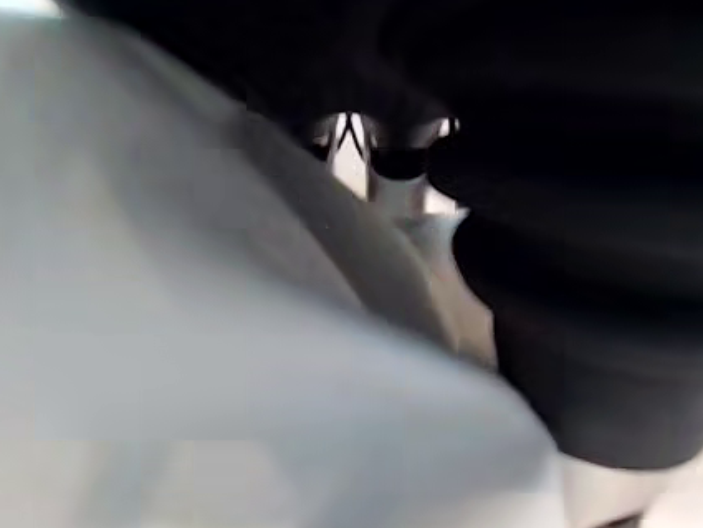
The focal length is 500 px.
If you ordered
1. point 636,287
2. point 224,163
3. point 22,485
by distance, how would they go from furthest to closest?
point 224,163
point 22,485
point 636,287

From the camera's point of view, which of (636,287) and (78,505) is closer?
(636,287)

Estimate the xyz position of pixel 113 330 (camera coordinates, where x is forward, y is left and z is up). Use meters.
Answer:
(0.093, 0.044, -0.013)

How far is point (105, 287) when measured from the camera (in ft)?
0.30

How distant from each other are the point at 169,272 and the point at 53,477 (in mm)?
42

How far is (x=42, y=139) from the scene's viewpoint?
11.4 cm

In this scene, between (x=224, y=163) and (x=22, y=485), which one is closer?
(x=22, y=485)

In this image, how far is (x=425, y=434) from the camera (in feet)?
0.26

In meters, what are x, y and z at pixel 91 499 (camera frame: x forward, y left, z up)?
(0.085, 0.046, -0.042)

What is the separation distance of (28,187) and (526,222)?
103 millimetres

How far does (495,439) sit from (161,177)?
3.09 inches

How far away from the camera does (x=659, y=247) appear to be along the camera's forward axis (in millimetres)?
91

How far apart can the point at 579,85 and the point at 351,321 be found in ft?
0.19

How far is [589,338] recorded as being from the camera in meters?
0.07

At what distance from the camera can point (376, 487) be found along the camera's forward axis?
0.296 feet

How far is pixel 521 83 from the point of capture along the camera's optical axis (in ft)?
0.30

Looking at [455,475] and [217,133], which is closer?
[455,475]

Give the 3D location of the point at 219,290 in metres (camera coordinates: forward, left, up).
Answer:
(0.079, 0.021, -0.004)

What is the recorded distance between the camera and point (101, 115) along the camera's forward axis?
107 millimetres

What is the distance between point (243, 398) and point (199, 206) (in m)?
0.04

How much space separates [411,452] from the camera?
0.266ft

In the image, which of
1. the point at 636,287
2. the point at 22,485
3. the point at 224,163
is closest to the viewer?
the point at 636,287
